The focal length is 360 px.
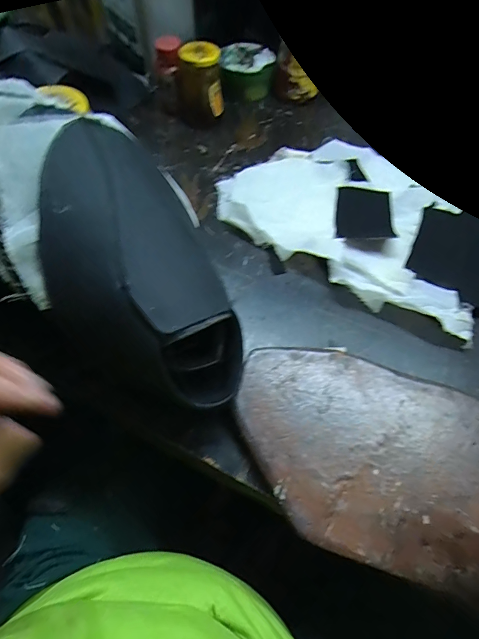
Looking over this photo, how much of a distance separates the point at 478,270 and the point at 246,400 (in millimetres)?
316

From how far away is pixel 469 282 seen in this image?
0.425 meters

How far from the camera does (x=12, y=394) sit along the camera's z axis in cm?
18.8

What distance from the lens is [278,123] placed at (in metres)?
0.604

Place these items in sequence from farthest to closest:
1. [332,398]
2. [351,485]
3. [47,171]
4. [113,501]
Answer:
1. [113,501]
2. [332,398]
3. [351,485]
4. [47,171]

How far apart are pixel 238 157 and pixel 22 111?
312 mm

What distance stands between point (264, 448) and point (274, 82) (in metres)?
0.584

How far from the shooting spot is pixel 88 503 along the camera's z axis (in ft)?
1.359

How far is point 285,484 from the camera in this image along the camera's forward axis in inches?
12.30

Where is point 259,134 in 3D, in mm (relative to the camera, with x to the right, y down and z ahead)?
(32, -295, 582)

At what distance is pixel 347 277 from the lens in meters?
0.421

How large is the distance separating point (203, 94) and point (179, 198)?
0.890 feet

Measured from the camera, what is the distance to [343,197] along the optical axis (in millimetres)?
495

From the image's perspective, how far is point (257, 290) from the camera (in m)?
0.440

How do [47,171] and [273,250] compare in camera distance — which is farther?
[273,250]

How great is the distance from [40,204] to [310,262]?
0.299 meters

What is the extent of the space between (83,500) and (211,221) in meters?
0.372

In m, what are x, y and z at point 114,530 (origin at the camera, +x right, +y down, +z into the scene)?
(-0.138, 0.233, 0.402)

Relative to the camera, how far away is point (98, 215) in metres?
0.282

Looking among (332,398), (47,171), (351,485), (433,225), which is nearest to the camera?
(47,171)

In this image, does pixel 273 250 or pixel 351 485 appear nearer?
pixel 351 485

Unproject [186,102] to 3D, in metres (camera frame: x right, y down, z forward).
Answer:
(-0.080, -0.328, 0.551)

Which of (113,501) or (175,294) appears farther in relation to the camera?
(113,501)
